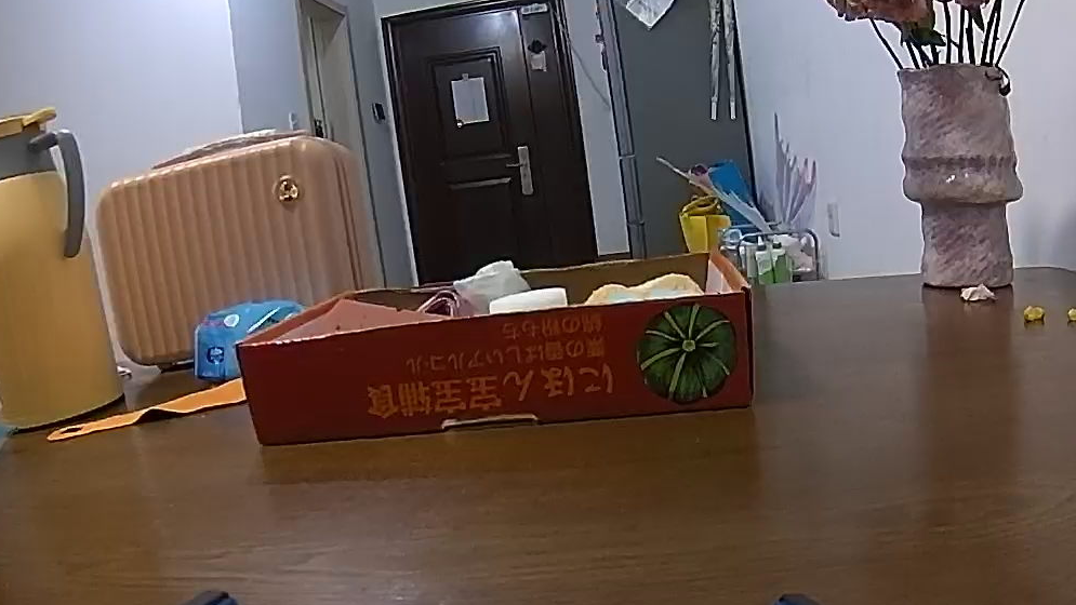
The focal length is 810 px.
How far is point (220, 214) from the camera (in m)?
0.84
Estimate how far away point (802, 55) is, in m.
2.07
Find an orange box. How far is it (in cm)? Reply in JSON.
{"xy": [357, 365], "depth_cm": 49.4}
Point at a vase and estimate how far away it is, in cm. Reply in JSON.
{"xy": [958, 156], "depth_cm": 70.6}
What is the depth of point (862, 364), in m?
0.53
